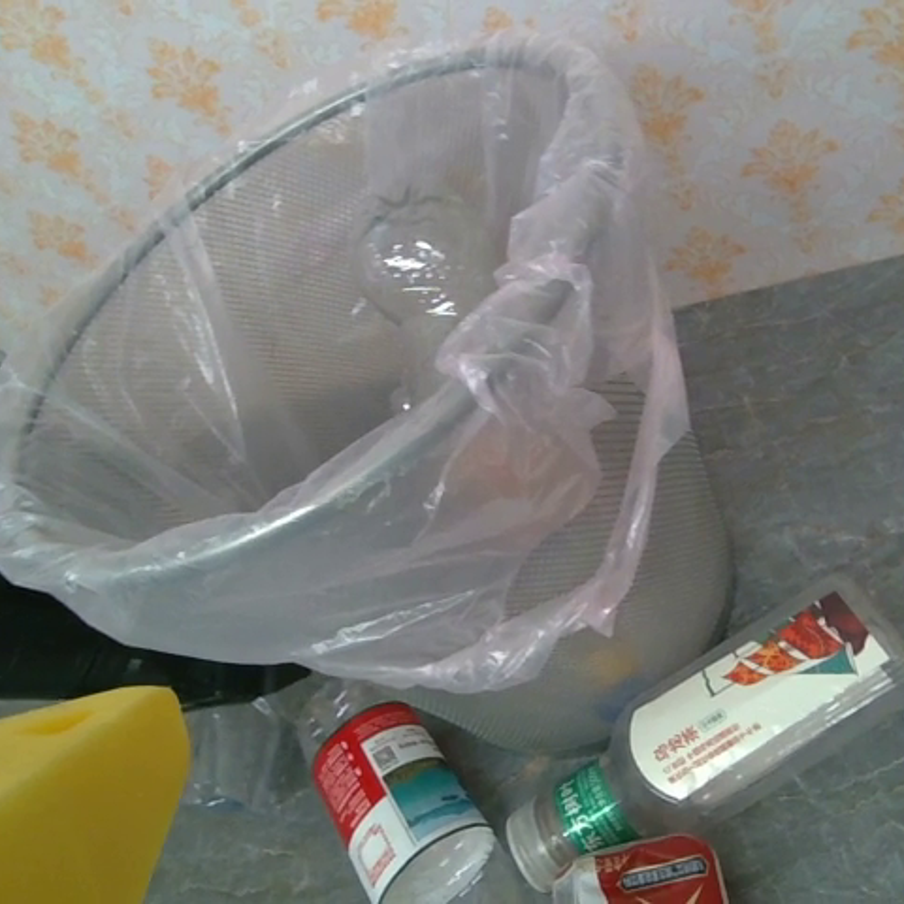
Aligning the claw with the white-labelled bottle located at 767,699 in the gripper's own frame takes 4 inches to the right and 7 inches down.
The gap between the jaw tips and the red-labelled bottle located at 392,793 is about 13 inches.
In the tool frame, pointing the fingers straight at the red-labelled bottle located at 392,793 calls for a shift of 3 inches to the left and 10 inches down.
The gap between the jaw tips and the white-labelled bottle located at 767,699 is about 10 inches.
